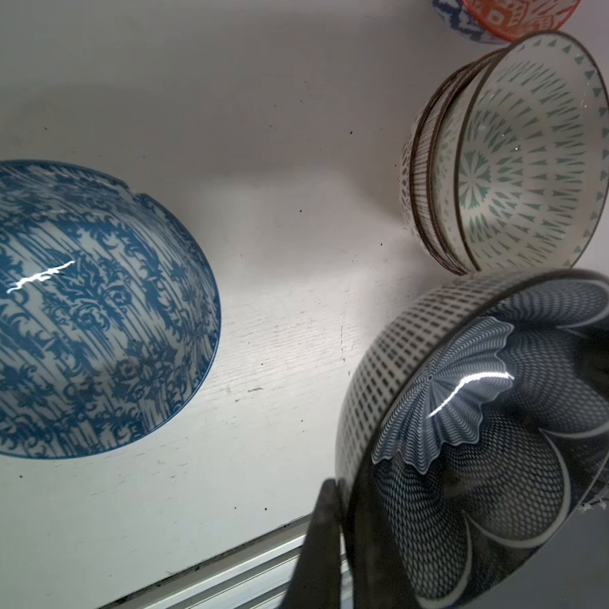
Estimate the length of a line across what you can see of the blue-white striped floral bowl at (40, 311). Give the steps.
True size ≈ 11.7 cm
Edge pixels: (46, 161), (46, 459)
Size in pixels = 459 - 161 = 298 px
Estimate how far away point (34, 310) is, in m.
0.170
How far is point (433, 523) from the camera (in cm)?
13.5
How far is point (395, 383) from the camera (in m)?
0.085
